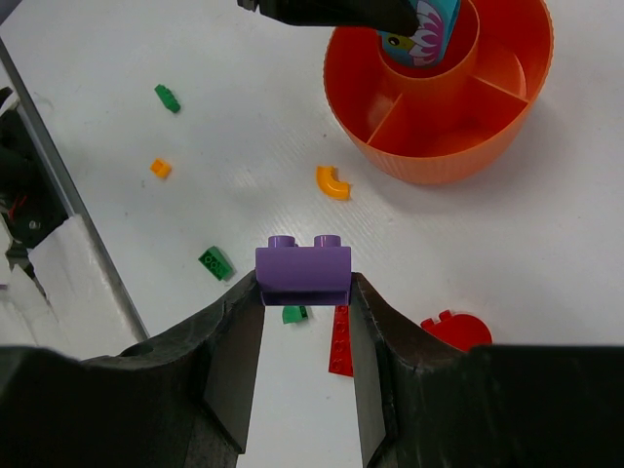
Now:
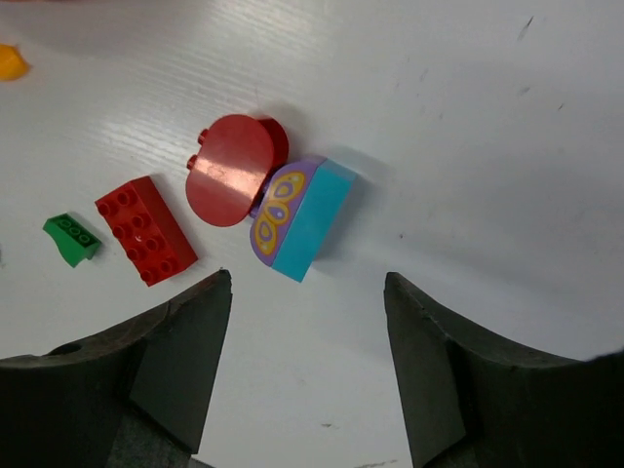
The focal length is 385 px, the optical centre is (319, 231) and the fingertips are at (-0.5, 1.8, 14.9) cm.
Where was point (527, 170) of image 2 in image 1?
out of view
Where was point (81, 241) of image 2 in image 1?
[302, 311]
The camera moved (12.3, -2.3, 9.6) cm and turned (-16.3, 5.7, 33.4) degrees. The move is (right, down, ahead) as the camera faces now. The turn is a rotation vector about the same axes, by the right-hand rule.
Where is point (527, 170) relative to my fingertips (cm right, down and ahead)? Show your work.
In image 1: out of view, so can't triangulate
Estimated depth ≈ 20.5 cm
Right of the camera = (x − centre x) × depth / focal length = (527 − 319) × 20.5 / 385 = 11.1 cm
Down from the camera = (y − centre y) × depth / focal length = (170 − 231) × 20.5 / 385 = -3.2 cm
From the fingertips = (right, down, depth) − fingertips = (11.1, -3.2, 20.5) − (-0.5, 1.8, 14.9) = (11.6, -5.0, 5.6) cm
Would the fingertips close on that exact spot? no
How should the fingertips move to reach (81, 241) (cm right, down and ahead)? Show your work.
In image 1: (302, 311)
Lens distortion: small
Corrected for the turn = (302, 311) rotated by (16.3, -5.7, -33.4) degrees = (281, 213)
Disparity in x = 281 − 81 = 200 px
Pixels from centre = 281 − 319 = -38 px
Depth = (focal length × move right − pixels from centre × move ahead) / disparity = (385 × 12.3 − (-38) × 9.6) / 200 = (4735.5 − (-364.8)) / 200 = 5100.3 / 200 = 25.5 cm
Right of the camera ≈ -16.0 cm
Down from the camera ≈ 0.6 cm
From the fingertips = (right, down, depth) − fingertips = (-16.0, 0.6, 25.5) − (-0.5, 1.8, 14.9) = (-15.5, -1.2, 10.6) cm
Would the fingertips close on that exact spot? no
